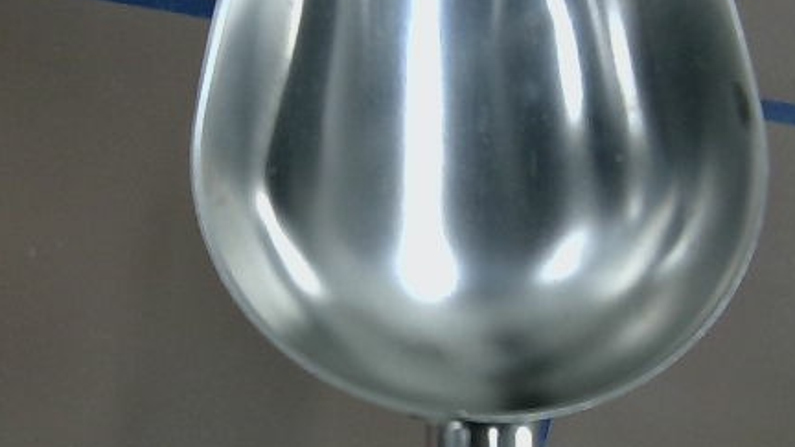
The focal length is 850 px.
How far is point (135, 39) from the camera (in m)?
0.38
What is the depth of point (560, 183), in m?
0.13
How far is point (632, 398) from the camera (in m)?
0.44
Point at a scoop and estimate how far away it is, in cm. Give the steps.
Location: (483, 146)
Edge pixels: (203, 231), (757, 231)
Span in the image = 757 - 203 = 554 px
Physical span ≈ 8.9 cm
Distance = focal length * physical span / span in the image = 850 * 8.9 / 554 = 13.7 cm
